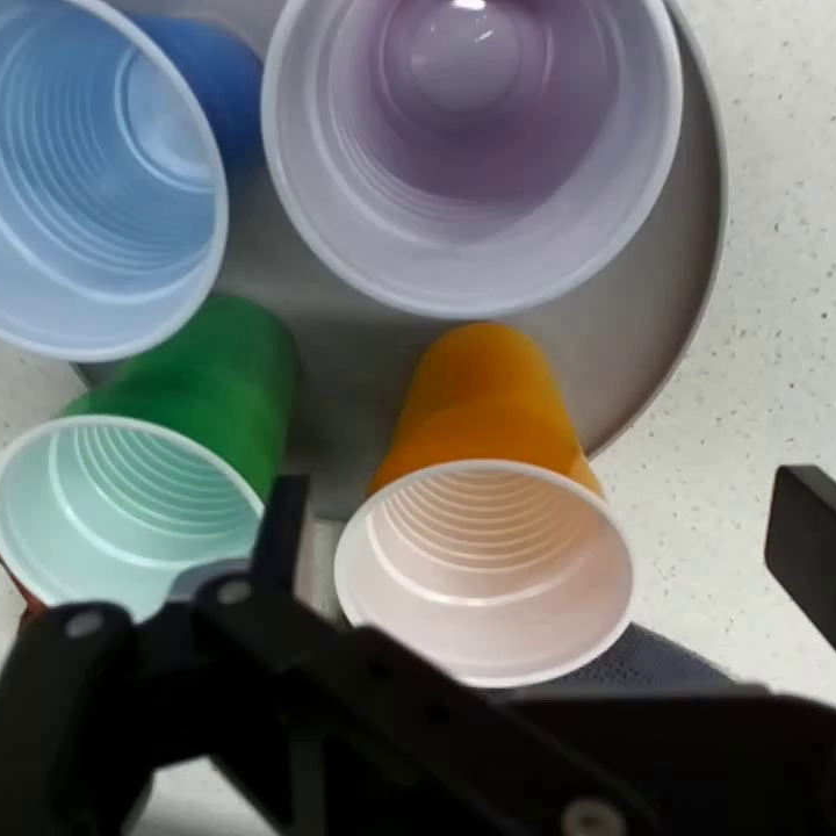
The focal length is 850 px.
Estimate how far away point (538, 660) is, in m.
0.282
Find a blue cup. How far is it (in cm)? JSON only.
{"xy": [63, 112], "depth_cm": 27.2}
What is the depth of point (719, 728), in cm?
8.7
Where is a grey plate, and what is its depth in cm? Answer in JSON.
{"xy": [614, 329], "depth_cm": 33.3}
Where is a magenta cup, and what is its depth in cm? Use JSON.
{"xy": [470, 117], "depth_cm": 30.0}
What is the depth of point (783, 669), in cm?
42.9
